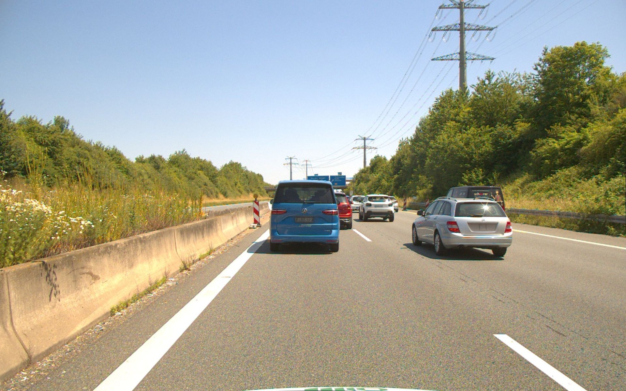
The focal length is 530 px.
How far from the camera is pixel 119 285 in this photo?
715 cm

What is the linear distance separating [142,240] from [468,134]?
50758mm

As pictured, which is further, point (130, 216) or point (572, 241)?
point (572, 241)

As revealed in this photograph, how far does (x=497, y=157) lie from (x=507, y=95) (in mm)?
10707

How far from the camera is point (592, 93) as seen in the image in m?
42.3

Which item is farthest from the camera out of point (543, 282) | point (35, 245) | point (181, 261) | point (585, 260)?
point (585, 260)

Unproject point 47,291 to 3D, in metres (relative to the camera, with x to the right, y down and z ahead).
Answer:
(-2.70, 0.94, 5.24)

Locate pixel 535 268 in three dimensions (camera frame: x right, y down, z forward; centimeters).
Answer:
(456, 153, 1106)

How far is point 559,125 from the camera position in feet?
143

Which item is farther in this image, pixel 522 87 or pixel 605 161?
pixel 522 87

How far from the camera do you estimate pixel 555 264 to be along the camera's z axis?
38.7 feet

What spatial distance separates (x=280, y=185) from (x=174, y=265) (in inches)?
183

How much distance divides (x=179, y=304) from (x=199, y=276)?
2439mm

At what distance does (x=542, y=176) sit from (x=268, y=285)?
35.8 m

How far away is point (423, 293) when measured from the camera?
824cm

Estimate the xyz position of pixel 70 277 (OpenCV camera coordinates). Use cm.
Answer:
(-271, 89, 577)

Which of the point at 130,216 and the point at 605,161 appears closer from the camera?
the point at 130,216

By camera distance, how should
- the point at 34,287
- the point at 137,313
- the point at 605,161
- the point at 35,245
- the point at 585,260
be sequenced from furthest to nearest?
the point at 605,161, the point at 585,260, the point at 137,313, the point at 35,245, the point at 34,287

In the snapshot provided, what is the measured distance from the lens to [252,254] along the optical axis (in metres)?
13.5

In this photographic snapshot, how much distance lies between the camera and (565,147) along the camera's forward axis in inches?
1520

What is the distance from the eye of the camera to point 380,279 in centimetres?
971

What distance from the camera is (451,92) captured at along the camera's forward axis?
251ft

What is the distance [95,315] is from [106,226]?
1.92m
